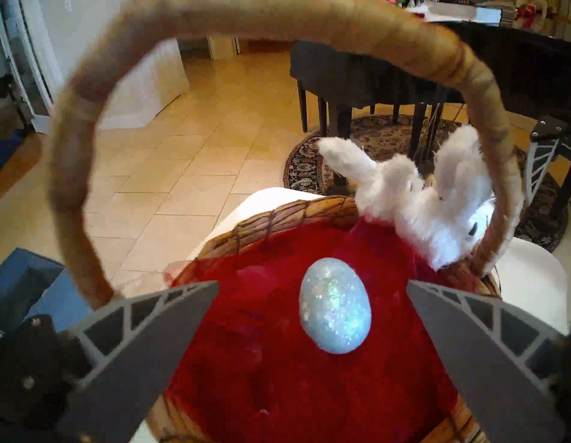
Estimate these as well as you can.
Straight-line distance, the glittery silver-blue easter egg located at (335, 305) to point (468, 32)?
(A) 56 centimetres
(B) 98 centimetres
B
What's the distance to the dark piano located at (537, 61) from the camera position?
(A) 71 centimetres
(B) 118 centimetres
A
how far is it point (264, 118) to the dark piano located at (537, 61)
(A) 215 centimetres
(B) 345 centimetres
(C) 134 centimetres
A
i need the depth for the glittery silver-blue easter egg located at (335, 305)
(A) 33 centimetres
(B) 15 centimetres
B
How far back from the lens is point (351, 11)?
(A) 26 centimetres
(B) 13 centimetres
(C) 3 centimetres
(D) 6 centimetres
D
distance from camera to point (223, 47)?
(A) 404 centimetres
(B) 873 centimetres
A
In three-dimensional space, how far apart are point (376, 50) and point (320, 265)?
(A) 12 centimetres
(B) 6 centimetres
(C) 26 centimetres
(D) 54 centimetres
A
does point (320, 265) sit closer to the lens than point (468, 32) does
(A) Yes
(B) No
A
